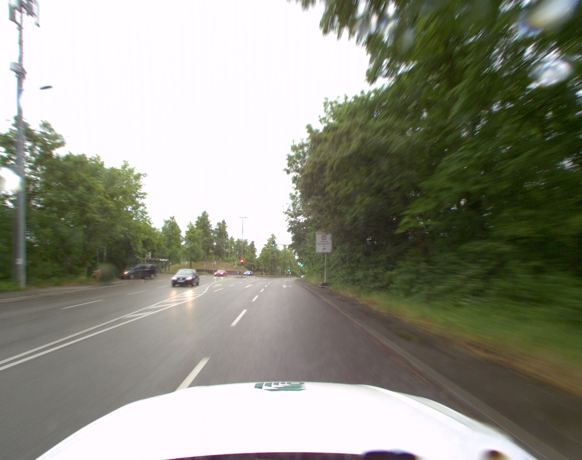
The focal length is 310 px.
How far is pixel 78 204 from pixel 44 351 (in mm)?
18502

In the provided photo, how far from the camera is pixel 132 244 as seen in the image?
3748cm

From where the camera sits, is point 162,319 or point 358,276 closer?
point 162,319

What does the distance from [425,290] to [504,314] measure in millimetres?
3090

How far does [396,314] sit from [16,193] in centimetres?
2413

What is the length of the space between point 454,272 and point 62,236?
92.4 ft

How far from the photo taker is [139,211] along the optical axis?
1597 inches

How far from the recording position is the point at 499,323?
609 cm

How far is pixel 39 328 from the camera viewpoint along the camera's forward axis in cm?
718

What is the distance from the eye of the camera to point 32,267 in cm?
2279

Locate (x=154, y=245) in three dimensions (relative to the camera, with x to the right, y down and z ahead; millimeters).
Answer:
(-22061, 2523, 48530)

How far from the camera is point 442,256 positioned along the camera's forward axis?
946cm

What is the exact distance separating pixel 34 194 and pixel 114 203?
7930 mm

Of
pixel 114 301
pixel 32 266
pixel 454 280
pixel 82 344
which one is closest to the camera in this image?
pixel 82 344

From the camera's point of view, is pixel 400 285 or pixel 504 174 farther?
pixel 400 285

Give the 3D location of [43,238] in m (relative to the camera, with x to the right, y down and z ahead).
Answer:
(-15.87, 0.53, 19.01)

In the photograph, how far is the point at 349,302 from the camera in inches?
478

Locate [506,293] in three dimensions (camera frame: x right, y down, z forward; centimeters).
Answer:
(503, 150, 734)

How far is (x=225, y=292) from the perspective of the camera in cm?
1808

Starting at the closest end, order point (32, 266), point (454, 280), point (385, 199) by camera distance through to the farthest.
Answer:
point (454, 280)
point (385, 199)
point (32, 266)

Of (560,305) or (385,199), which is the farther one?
(385,199)

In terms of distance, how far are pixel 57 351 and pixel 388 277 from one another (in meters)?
10.7

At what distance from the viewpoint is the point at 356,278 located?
15.6 meters
